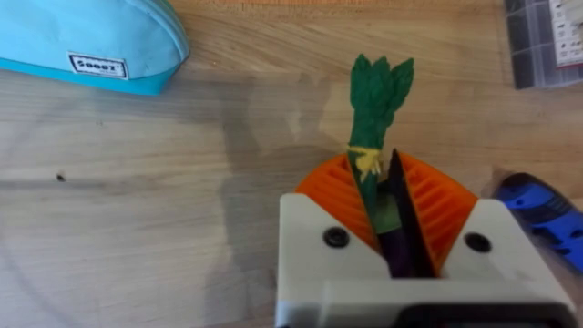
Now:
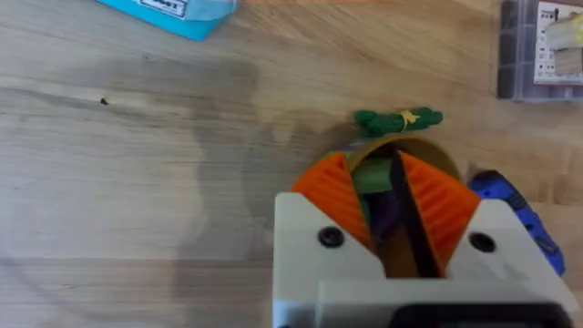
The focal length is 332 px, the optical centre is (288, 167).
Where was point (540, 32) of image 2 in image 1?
[555, 8]
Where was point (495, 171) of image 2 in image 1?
[526, 174]
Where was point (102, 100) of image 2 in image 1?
[58, 177]
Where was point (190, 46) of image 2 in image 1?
[146, 101]
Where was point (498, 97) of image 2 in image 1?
[517, 87]
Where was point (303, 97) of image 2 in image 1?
[283, 132]
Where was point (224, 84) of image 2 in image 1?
[190, 134]
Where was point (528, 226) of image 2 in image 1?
[577, 232]
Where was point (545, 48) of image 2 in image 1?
[564, 25]
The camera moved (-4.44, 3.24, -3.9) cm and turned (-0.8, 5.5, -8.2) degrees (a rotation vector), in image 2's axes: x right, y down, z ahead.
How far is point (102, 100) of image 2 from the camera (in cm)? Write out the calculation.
Match in image 1: (58, 177)
Lens distortion: small
Without the rotation = (58, 177) rotated by (0.8, -5.5, 8.2) degrees = (9, 135)
Shift in x = 9 - 102 = -93 px
Pixels from centre = 9 - 288 = -279 px
Depth = (focal length * move right - pixels from centre * move ahead) / shift = (332 * (-4.44) - (-279) * (-3.9)) / (-93) = (-1474.08 - 1088.1) / (-93) = -2562.18 / (-93) = 27.6 cm
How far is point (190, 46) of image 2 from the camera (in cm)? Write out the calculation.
Match in image 1: (146, 101)
Lens distortion: small
Without the rotation = (146, 101) rotated by (0.8, -5.5, 8.2) degrees = (118, 70)
Shift in x = 118 - 190 = -72 px
Pixels from centre = 118 - 288 = -170 px
Depth = (focal length * move right - pixels from centre * move ahead) / shift = (332 * (-4.44) - (-170) * (-3.9)) / (-72) = (-1474.08 - 663) / (-72) = -2137.08 / (-72) = 29.7 cm
